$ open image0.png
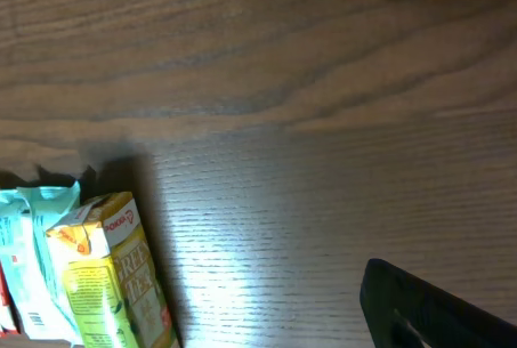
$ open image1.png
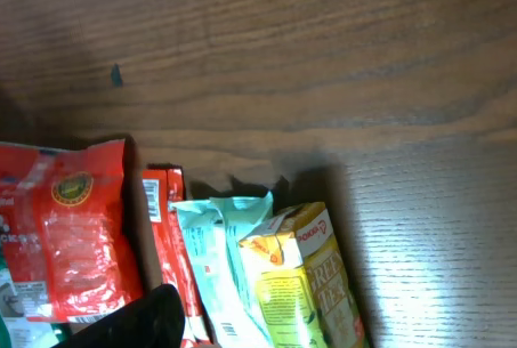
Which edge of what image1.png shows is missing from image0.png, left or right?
left
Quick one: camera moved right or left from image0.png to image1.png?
left
